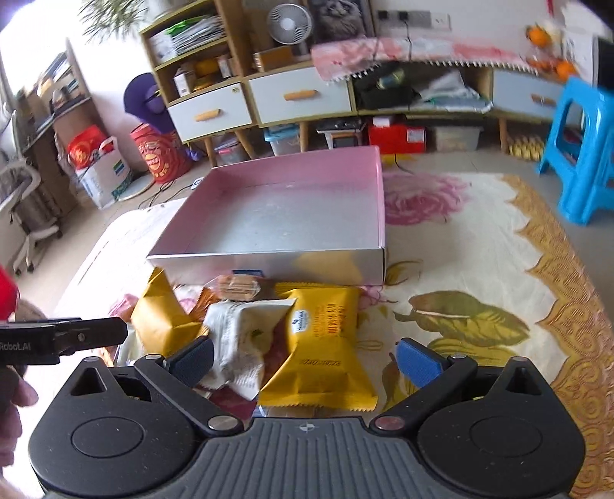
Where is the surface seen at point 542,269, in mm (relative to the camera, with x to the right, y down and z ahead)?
(228, -2, 209)

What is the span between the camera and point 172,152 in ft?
4.16

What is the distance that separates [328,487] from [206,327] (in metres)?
0.17

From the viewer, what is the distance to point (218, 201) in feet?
1.32

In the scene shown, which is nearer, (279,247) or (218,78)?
(279,247)

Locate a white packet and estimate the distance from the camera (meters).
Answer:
(242, 330), 0.187 meters

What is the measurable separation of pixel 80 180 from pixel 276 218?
1750 mm

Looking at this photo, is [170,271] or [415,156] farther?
[415,156]

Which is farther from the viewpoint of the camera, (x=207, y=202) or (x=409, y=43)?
(x=409, y=43)

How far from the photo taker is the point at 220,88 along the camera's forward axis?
91.9 cm

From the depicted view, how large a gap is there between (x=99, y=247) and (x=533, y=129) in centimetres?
163.4

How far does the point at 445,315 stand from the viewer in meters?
0.21

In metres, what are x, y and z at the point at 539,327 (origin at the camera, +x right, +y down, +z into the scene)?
(0.191, 0.046, 0.175)

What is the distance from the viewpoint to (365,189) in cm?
34.6

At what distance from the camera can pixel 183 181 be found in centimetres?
129.2

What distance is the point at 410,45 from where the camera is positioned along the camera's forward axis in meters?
0.72

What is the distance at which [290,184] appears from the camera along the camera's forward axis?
0.39 m

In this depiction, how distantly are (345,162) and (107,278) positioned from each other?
15.17 inches

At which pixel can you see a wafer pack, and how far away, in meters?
(238, 288), 0.234 meters

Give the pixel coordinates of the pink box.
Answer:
[380, 200]
